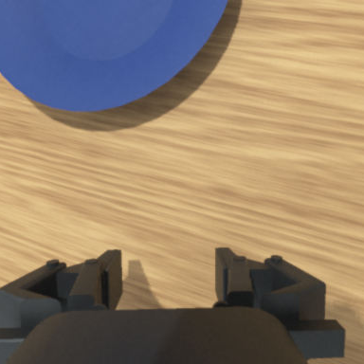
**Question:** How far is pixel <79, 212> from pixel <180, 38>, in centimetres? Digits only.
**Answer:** 10.9

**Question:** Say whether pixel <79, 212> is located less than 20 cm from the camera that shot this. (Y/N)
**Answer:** Y

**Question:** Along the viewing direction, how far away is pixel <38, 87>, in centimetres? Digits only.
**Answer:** 14.4

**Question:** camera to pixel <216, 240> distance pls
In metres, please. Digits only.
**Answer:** 0.136

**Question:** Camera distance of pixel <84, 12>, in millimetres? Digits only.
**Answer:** 153

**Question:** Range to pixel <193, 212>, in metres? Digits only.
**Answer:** 0.139

